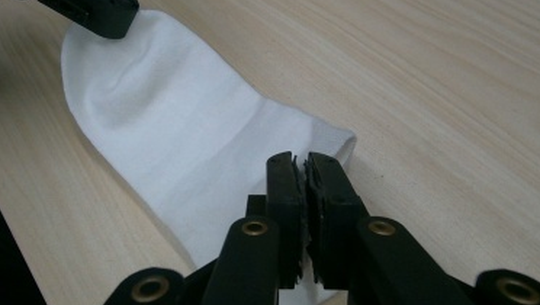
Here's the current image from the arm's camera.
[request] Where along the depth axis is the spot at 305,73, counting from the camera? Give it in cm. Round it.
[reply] about 19 centimeters
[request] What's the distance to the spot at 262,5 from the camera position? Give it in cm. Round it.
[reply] about 22 centimeters
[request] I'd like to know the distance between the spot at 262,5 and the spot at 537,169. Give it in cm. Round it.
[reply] about 19 centimeters
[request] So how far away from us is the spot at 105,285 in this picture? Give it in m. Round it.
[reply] about 0.15 meters
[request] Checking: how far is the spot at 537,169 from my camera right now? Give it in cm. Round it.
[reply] about 15 centimeters
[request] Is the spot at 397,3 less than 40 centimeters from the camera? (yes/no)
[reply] yes
